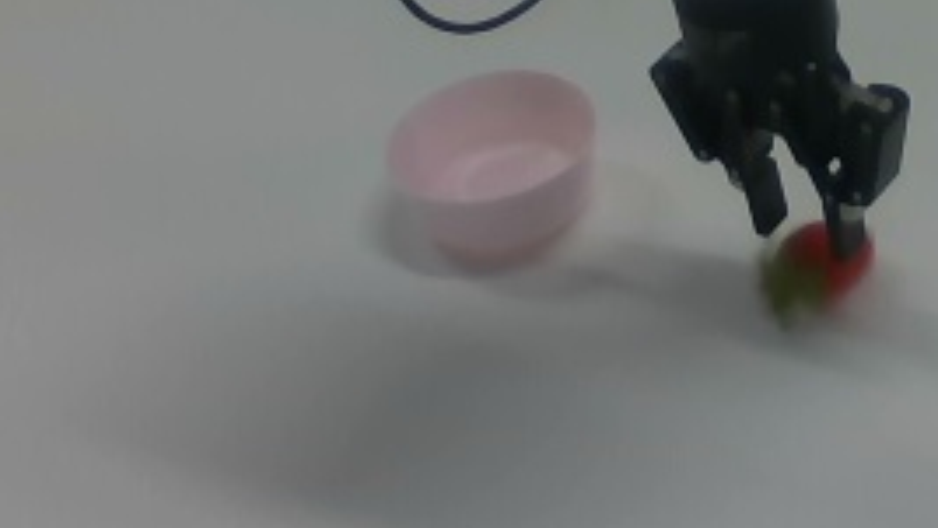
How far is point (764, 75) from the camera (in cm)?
96.8
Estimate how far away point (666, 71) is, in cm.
104.2
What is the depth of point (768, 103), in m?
0.996
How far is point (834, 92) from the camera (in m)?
0.983
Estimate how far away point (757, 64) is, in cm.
96.5
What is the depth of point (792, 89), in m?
0.993
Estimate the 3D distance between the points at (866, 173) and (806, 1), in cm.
9.2
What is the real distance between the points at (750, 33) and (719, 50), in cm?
2.0
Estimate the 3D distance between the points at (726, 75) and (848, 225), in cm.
11.4
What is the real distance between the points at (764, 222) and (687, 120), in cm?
6.7
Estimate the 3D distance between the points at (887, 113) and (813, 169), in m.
0.054
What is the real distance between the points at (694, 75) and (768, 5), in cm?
10.5
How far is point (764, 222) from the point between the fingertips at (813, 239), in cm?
2.6
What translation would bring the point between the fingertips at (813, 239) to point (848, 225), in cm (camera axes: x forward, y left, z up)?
-3.5, -1.5, 1.1
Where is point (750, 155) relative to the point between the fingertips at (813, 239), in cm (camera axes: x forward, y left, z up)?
-1.0, 3.2, 4.3
